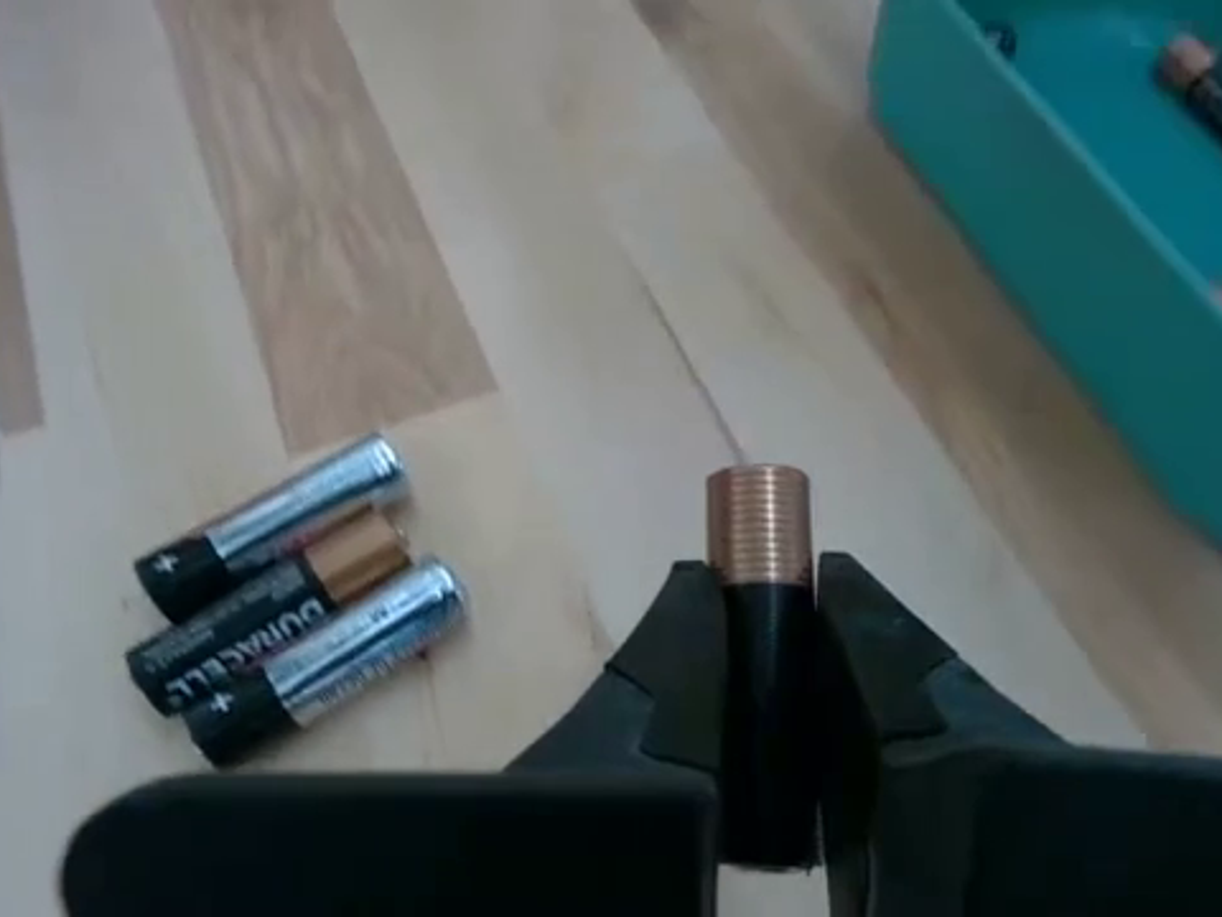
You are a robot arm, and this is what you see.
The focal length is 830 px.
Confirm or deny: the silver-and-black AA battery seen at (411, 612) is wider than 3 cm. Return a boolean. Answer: false
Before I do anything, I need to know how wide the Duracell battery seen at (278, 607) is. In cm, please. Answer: 1.3 cm
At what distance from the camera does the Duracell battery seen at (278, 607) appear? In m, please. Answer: 0.143 m
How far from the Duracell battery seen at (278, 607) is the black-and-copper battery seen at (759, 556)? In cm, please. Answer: 9.2 cm
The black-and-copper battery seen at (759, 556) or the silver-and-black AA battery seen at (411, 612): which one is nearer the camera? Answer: the black-and-copper battery
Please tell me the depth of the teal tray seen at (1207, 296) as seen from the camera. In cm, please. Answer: 14.6 cm
